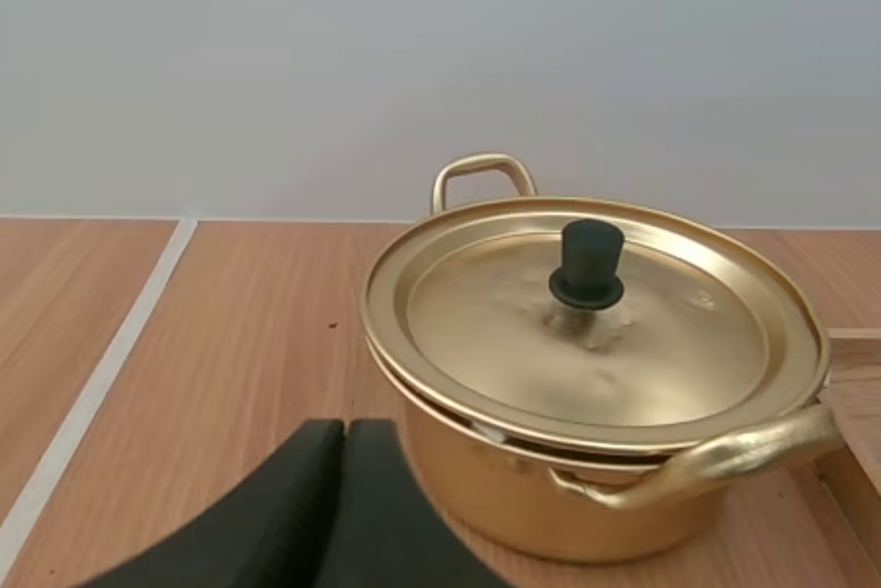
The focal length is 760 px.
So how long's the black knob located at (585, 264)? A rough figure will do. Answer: Roughly 0.03 meters.
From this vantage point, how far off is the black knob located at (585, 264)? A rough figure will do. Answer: Roughly 0.27 meters.
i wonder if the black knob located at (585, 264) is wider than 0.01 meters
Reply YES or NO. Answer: YES.
